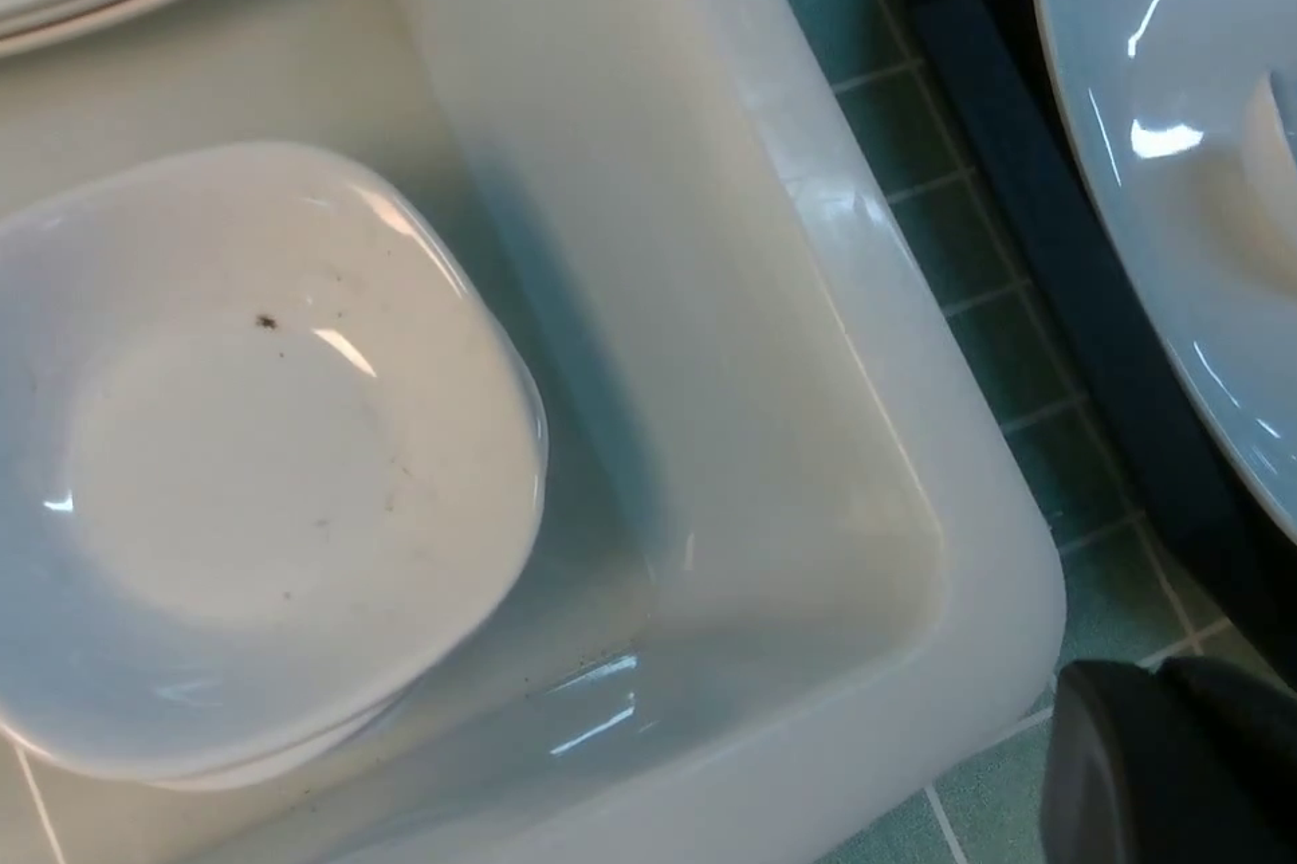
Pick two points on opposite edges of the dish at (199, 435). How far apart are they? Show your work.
Actual size ~ 12.6 cm
Edges: (59, 197), (340, 727)
Size in pixels = sqrt((340 - 59)**2 + (727 - 197)**2) = 600 px
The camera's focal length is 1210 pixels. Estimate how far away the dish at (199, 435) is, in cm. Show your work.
Depth = focal length * actual size / size in pixels = 1210 * 12.6 / 600 = 25.4 cm
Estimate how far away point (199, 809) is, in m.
0.295
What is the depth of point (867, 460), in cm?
20.8
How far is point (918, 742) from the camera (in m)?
0.189
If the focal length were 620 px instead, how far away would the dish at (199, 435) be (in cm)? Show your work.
Depth = focal length * actual size / size in pixels = 620 * 12.6 / 600 = 13.0 cm
